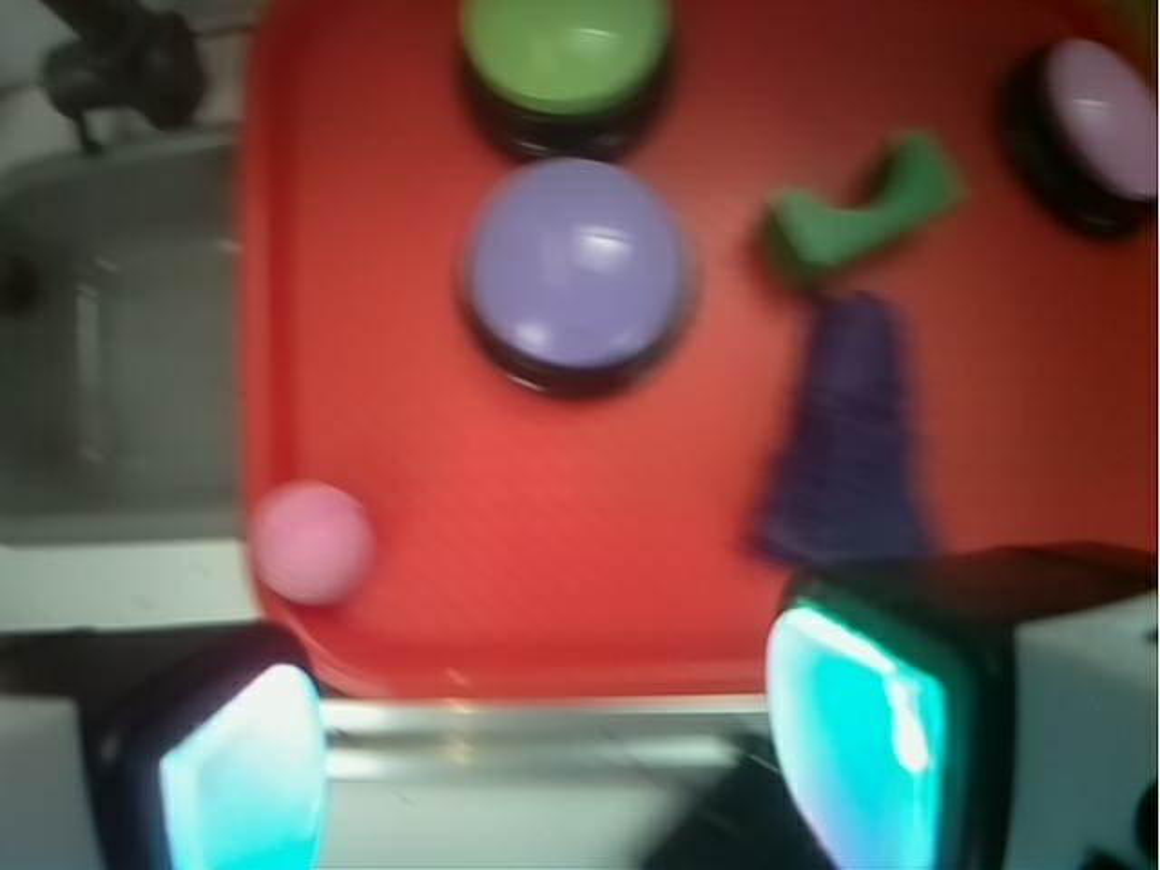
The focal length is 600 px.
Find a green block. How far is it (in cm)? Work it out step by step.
Pixel: (811, 236)
Edges: (766, 252), (947, 156)
Size in pixels = √((947 - 766)² + (252 - 156)²) = 205 px
Real size ≈ 7.0 cm
Depth = focal length · real size / size in pixels = 600 · 7.0 / 205 = 20.5 cm
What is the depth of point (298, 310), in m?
0.241
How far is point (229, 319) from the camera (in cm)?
24.6
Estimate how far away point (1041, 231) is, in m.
0.222
